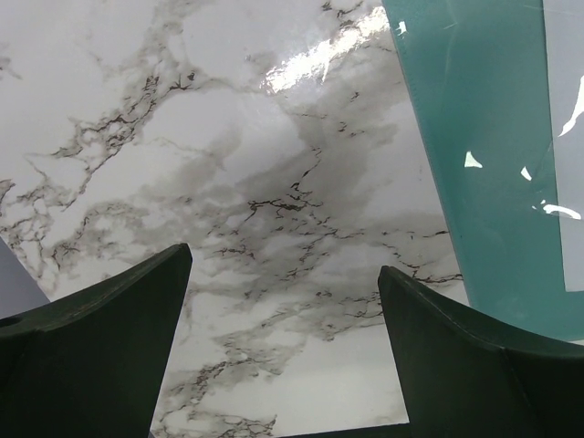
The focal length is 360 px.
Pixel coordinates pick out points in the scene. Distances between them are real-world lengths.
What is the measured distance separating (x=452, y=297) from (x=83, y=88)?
209 millimetres

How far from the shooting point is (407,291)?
0.367ft

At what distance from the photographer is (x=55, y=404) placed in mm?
69

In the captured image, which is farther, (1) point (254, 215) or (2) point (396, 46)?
(1) point (254, 215)

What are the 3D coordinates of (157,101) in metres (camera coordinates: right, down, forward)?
(-0.065, -0.058, 0.170)

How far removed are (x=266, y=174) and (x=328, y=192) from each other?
0.031 meters

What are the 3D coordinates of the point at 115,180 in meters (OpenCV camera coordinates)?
(-0.098, -0.024, 0.194)

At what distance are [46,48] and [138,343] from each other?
0.516 ft

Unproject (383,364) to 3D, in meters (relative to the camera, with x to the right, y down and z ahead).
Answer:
(0.050, 0.079, 0.200)

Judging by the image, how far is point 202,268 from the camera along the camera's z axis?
0.204 meters

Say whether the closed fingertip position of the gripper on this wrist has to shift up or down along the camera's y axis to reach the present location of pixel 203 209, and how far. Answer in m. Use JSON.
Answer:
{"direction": "up", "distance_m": 0.026}

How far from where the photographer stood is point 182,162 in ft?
0.589

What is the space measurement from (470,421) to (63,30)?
21.8cm

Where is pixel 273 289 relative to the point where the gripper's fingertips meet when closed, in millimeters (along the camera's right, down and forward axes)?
(-5, 18, 48)

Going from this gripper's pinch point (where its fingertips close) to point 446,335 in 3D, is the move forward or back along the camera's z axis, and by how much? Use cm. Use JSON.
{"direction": "back", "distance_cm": 6.6}

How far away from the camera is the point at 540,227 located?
5.91 inches

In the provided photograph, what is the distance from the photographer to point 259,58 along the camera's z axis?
0.151 metres

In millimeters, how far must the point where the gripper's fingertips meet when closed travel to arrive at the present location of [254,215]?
42

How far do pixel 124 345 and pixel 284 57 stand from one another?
4.80 inches

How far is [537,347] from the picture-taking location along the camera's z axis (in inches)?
2.50

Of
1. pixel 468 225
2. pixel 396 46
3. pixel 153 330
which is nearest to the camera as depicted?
pixel 153 330

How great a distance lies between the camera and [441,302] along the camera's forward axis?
0.319 feet

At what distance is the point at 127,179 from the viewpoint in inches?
7.55

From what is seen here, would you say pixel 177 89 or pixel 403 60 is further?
pixel 177 89

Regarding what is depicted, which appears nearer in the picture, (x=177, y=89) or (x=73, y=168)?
(x=177, y=89)

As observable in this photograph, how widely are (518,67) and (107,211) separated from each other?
210 mm

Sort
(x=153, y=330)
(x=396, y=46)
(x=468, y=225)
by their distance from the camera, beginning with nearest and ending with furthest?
(x=153, y=330)
(x=396, y=46)
(x=468, y=225)
